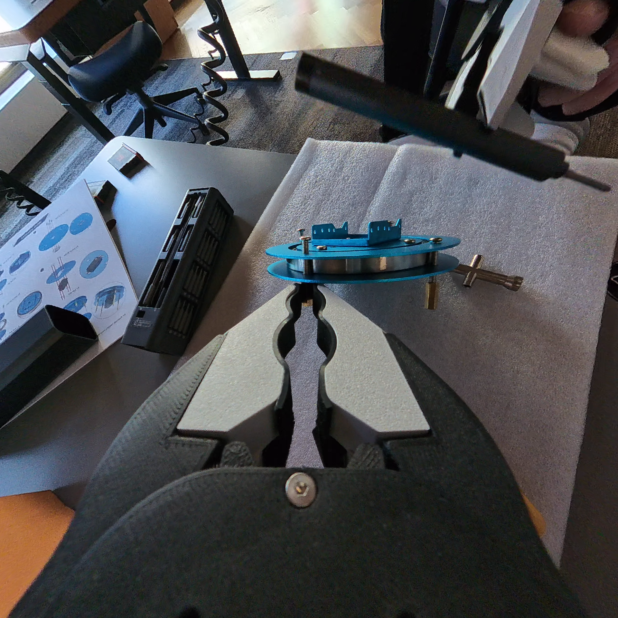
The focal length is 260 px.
Can you tell how far the spot at (180, 370) is from the camera? Tell me briefly.
About 8.2 cm from the camera.
From the camera's point of view, which is nearer: the spot at (581, 545) or the spot at (577, 170)? Tell me briefly.
The spot at (581, 545) is the nearer one.
Give me the direct distance from the spot at (180, 370) to the spot at (188, 300). Tell me briefly.
Around 17.7 cm.
what depth is the spot at (376, 189) at
Tell me briefly.
I'd estimate 25.0 cm.
What's the camera's distance to the spot at (188, 300)? Tell me briefly.
Depth: 24.1 cm.
How much distance lies between the spot at (577, 170) and the spot at (82, 578), point to point? Tell me briefly.
About 32.8 cm apart.
